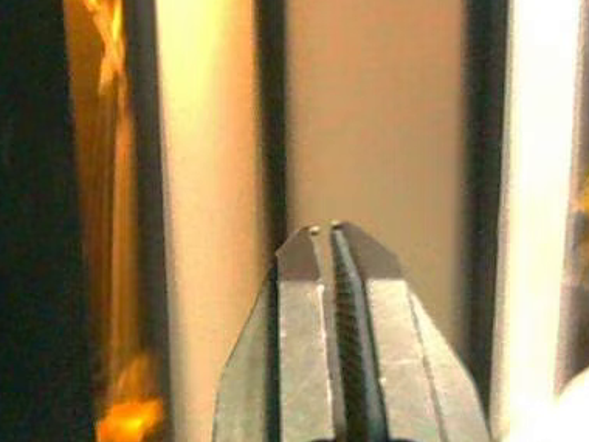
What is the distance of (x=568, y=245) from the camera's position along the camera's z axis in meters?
1.07

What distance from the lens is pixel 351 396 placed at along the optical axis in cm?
7.6

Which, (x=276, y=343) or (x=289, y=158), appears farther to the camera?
(x=289, y=158)

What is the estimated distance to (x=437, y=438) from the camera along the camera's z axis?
0.07 meters

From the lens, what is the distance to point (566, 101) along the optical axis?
3.296 ft

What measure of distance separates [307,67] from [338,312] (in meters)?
0.81

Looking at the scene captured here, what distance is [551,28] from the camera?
947mm

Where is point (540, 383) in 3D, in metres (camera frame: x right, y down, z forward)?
(0.399, 0.263, 1.074)

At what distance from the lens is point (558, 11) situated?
951 millimetres

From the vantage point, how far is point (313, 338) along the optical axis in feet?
0.26

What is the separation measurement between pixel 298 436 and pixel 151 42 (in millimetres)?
598

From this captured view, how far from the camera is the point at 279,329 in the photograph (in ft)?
0.26

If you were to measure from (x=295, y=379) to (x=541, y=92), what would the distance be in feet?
3.22

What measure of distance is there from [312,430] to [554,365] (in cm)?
113.2

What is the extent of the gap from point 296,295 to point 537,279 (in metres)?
1.01

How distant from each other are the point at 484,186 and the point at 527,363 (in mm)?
313

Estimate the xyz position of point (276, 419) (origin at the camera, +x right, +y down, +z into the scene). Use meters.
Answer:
(-0.002, 0.021, 0.070)

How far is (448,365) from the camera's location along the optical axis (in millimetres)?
78

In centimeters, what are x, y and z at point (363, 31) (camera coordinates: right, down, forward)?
(9.5, -26.1, 85.3)
